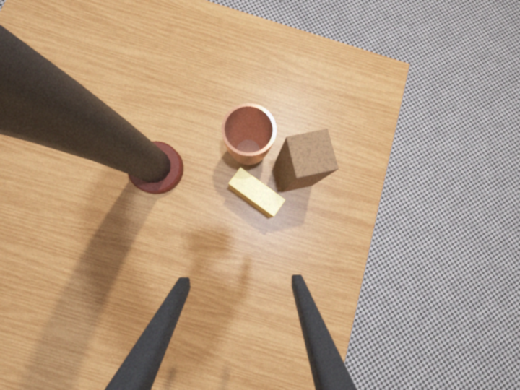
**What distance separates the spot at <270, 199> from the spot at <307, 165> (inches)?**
about 3.6 inches

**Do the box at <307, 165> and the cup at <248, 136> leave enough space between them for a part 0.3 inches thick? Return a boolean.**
true

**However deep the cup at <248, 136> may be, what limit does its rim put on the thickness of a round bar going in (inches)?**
about 2.7 inches

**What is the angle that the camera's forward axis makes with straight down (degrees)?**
about 8°

